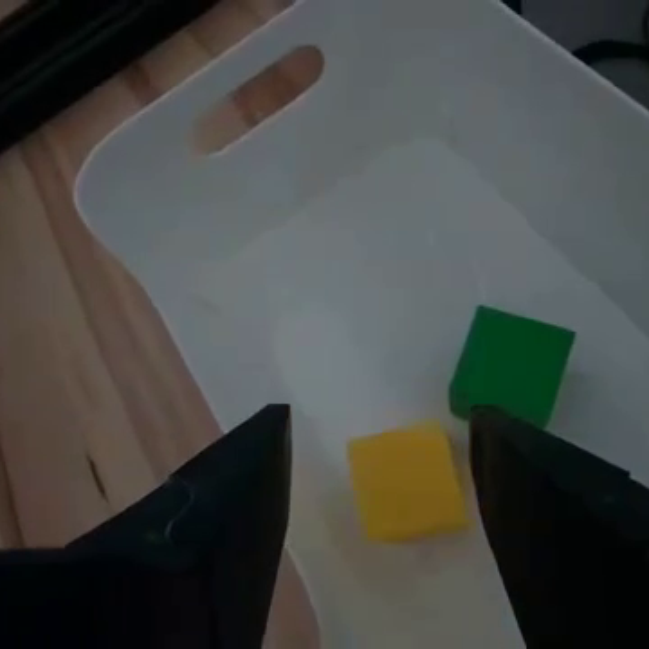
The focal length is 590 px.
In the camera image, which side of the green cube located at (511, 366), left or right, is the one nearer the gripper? left
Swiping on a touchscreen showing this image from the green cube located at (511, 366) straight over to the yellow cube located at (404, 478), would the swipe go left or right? left
